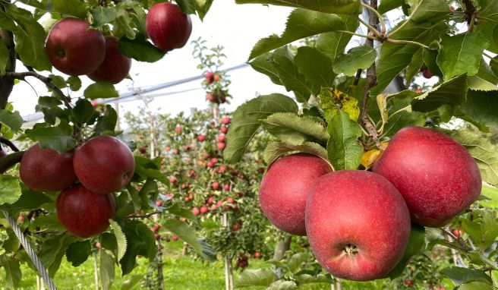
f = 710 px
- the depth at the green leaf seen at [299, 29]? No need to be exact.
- That's 23 in.
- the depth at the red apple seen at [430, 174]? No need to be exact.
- That's 21 in.
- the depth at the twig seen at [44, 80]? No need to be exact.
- That's 33 in.
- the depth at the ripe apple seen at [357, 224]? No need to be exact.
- That's 20 in.
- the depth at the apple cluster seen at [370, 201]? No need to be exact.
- That's 20 in.
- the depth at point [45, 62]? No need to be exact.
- That's 33 in.
